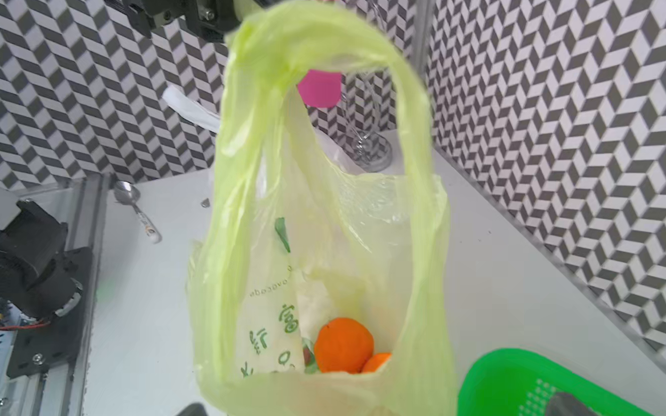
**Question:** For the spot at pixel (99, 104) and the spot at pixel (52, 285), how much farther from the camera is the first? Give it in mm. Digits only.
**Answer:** 201

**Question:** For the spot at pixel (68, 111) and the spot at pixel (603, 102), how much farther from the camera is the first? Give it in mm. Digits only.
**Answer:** 218

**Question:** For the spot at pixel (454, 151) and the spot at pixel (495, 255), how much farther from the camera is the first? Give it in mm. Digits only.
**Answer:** 187

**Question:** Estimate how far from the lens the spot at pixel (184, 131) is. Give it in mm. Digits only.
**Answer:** 748

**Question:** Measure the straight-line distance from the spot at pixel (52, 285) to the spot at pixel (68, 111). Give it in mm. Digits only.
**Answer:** 345

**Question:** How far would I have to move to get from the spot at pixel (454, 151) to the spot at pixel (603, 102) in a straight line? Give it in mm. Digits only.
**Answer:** 349

